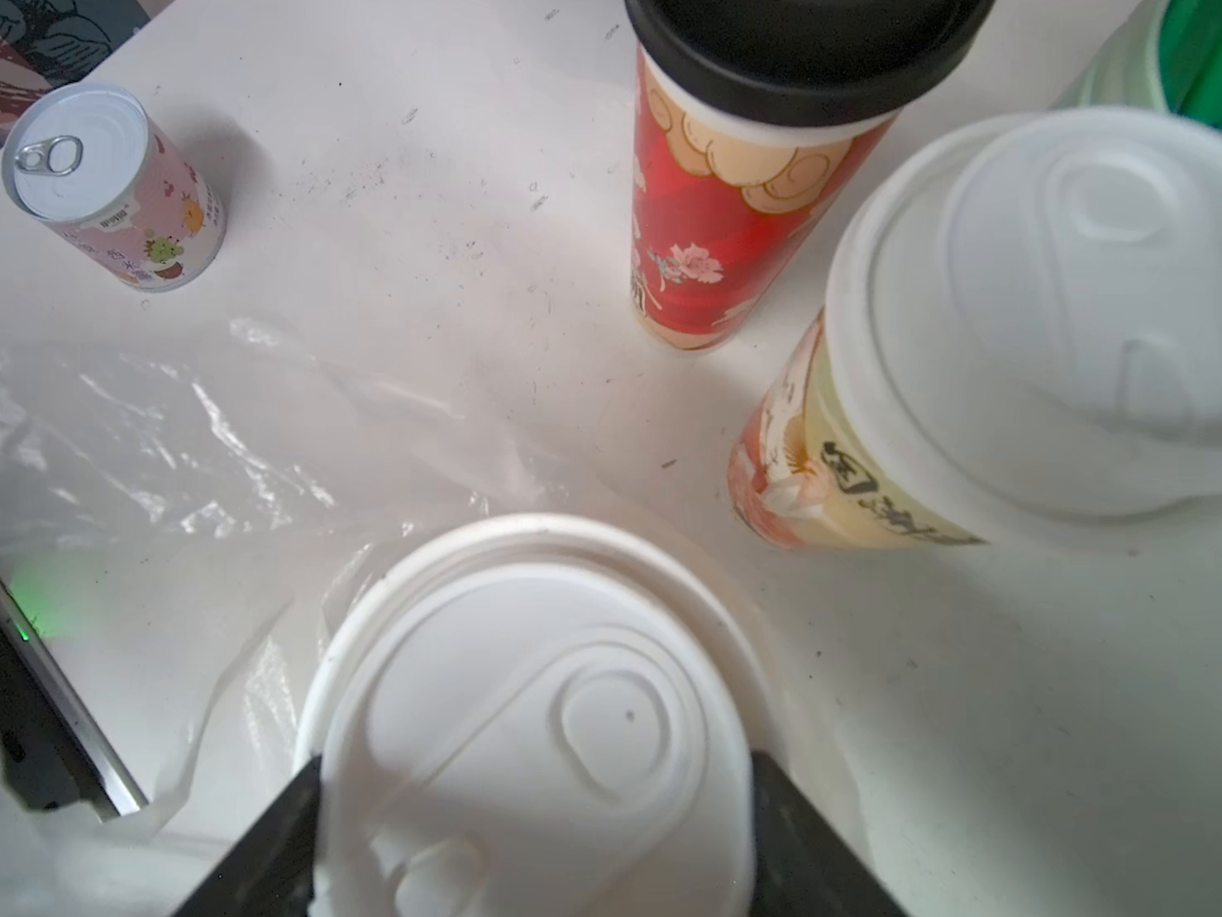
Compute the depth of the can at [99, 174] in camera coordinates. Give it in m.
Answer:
Roughly 0.270 m.
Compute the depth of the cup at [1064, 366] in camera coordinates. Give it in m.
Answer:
Roughly 0.097 m.
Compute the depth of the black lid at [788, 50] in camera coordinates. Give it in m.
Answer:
Roughly 0.124 m.
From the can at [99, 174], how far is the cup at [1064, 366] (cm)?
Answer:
I'd say 36.9 cm.
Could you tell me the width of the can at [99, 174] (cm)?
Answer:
I'd put it at 6.9 cm.
